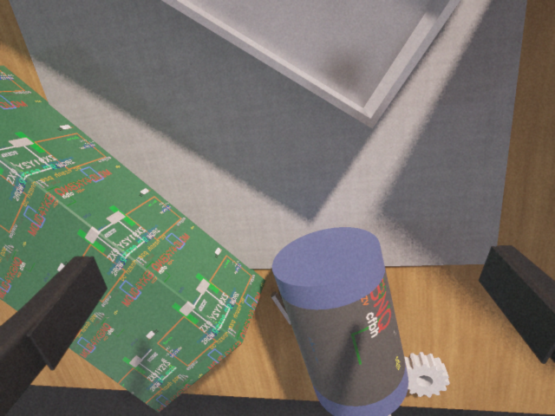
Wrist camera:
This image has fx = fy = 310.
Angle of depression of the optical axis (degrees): 65°
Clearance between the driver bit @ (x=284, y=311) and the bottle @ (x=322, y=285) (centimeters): 2.1 centimeters
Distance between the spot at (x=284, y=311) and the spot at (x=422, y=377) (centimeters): 12.4 centimeters
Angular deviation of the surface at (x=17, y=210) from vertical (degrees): 90°
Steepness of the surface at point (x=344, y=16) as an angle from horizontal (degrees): 0°
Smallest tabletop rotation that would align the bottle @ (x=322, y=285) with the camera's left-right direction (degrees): 73°
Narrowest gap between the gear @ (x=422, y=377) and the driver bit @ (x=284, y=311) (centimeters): 9.1 centimeters
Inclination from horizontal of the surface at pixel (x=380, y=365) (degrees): 35°
